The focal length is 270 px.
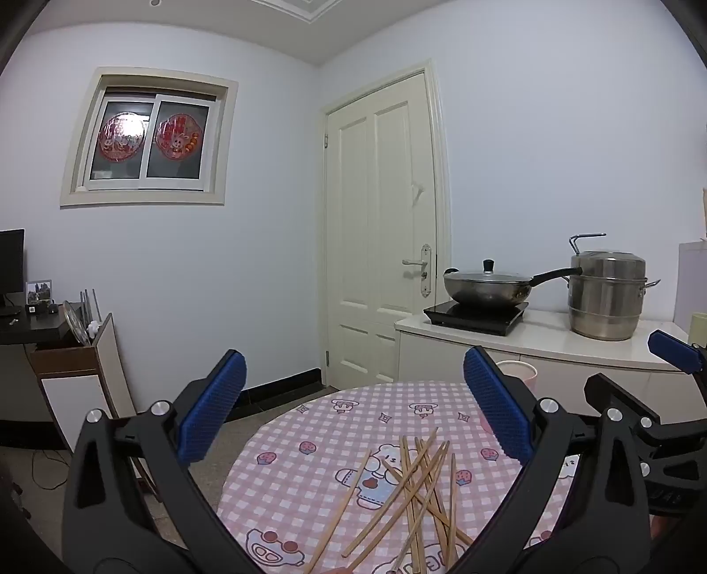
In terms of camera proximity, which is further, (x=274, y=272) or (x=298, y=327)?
(x=298, y=327)

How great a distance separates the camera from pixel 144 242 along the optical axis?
1125 mm

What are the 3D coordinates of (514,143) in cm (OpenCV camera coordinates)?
(67.3, -54.9, 92.9)

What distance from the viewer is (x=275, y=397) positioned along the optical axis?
167.4 cm

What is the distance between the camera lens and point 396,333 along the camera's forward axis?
0.833 meters

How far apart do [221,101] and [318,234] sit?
1.164 meters

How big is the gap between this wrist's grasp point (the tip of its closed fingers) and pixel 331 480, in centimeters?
28.0

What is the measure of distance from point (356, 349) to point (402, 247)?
0.718 m

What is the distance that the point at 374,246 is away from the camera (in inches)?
59.92

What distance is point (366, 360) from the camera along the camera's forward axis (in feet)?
5.312

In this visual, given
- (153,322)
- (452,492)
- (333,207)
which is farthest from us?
(333,207)

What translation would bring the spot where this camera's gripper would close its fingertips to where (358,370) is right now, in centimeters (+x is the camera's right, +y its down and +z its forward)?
(1.3, 59.4, 154.9)

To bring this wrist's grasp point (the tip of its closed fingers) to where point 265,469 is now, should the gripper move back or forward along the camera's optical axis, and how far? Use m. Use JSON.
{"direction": "forward", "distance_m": 0.156}

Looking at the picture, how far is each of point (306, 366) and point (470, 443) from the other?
66.21 inches

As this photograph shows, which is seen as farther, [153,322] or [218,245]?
[218,245]

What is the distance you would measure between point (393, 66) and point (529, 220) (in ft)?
4.002

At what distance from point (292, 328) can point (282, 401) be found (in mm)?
511

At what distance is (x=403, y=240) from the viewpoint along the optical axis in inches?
54.32

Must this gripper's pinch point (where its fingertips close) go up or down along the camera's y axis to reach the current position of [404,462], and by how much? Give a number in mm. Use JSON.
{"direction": "down", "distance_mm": 229}

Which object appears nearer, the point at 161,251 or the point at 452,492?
the point at 452,492

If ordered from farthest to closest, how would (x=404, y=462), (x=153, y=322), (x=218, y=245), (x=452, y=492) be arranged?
(x=218, y=245) > (x=153, y=322) > (x=404, y=462) > (x=452, y=492)

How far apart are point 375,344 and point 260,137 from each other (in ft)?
4.882

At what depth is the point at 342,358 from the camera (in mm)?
1771

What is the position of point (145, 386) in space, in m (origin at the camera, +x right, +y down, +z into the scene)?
(-1.183, 0.641, 1.096)

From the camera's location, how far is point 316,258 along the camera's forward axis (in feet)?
6.192

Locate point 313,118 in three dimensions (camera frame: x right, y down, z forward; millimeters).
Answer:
(-321, -1153, 1799)

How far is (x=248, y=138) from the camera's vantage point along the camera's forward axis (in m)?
1.486
